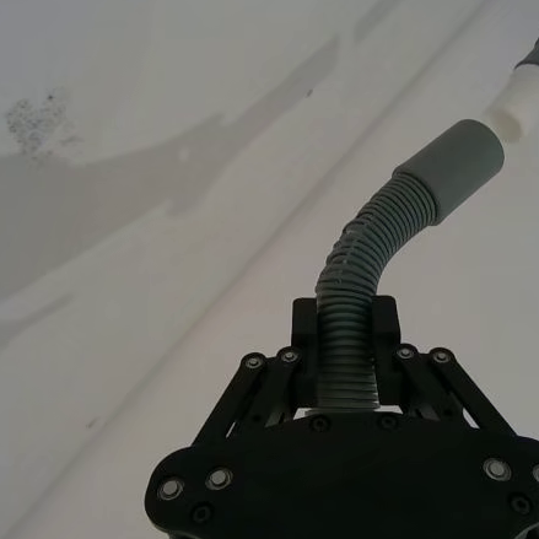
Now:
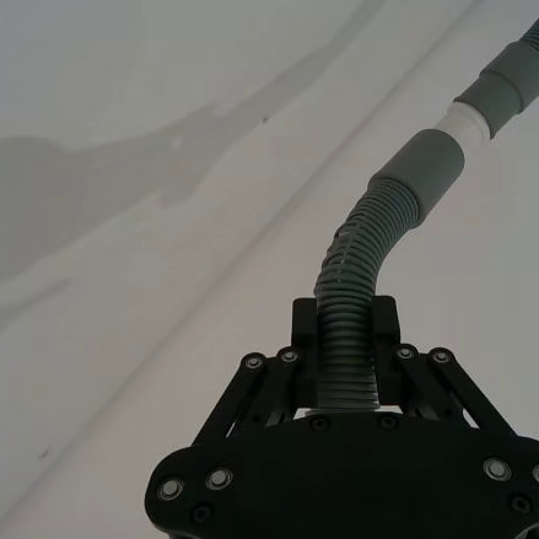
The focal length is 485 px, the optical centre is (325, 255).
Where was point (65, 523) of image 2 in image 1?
[111, 494]
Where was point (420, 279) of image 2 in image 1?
[451, 258]
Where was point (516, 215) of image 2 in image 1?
out of view
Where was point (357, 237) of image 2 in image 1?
moved
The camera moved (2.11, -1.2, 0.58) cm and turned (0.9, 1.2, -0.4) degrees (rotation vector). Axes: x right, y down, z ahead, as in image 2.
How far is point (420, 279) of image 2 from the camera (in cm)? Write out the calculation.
Same point in image 1: (451, 258)
Lens distortion: small
With the camera's turn undone = (451, 258) rotated by (-0.9, -1.2, 0.4) degrees = (440, 266)
Shift in x = 440 - 420 = 20 px
Pixels from centre = 440 - 325 = 115 px
Depth = (focal length · move right - pixels from centre · move ahead) / shift = (485 · 2.11 - 115 · 0.58) / 20 = (1023.35 - 66.7) / 20 = 956.65 / 20 = 47.8 cm
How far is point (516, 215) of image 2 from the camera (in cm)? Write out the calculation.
Same point in image 1: out of view, so can't triangulate
Depth by eye ≈ 50.0 cm
